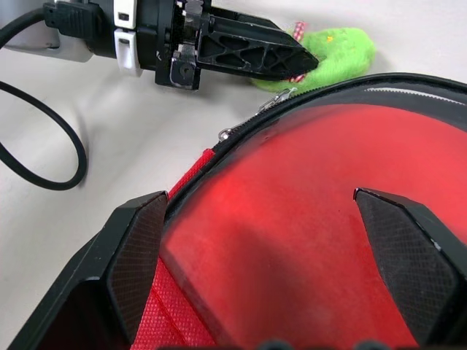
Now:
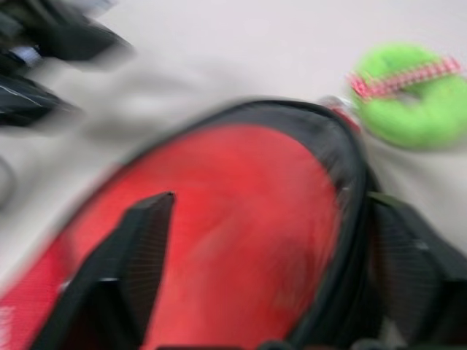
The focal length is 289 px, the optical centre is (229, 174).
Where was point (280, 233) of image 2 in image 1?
hidden
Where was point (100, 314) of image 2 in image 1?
on the gripper
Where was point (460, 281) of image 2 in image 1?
on the gripper
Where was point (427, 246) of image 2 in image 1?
on the gripper
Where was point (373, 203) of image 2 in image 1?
on the gripper
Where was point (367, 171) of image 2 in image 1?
out of view
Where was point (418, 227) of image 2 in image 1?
on the gripper
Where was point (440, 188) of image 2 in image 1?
out of view
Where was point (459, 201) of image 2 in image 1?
out of view
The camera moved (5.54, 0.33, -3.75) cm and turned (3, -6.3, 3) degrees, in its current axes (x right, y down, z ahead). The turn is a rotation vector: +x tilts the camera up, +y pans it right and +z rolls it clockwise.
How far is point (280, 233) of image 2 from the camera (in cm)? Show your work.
In image 1: hidden, so can't triangulate
Estimated depth ≈ 13.4 cm
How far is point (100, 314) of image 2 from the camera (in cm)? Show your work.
In image 1: it moves with the camera, so can't triangulate
Estimated depth ≈ 6.1 cm
